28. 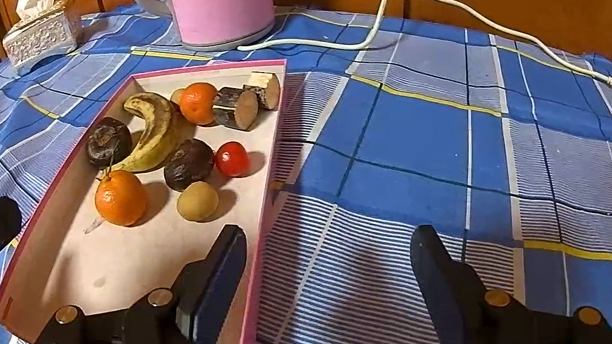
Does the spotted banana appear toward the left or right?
left

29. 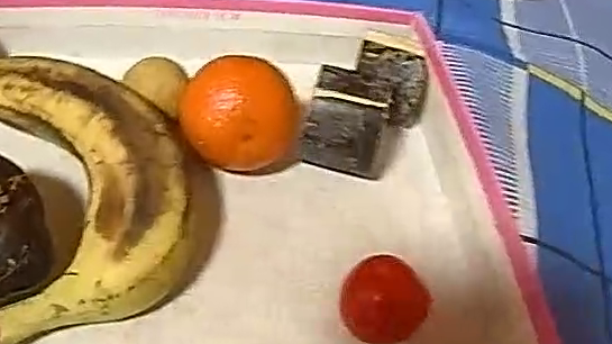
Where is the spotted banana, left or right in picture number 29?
left

